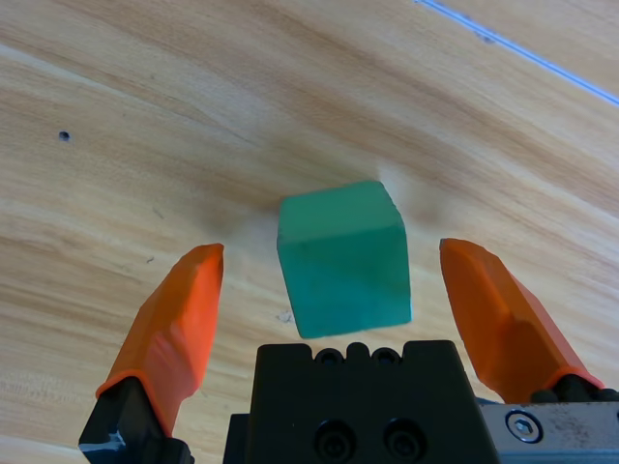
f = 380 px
Which is at a greater distance from the camera, point <343, 52> or point <515, 358>?
Answer: Probably point <343, 52>.
Straight-line distance, point <427, 60> to point <522, 279>?
Answer: Roughly 11.0 centimeters.
How far back from the lens is point <604, 410>?
Answer: It's 6.8 centimeters away.
Is distance camera to point <427, 60> smaller than 32 centimeters? True or false?
Answer: true
I'd like the distance from the camera to point <581, 197>.
Answer: Around 15.6 centimeters.
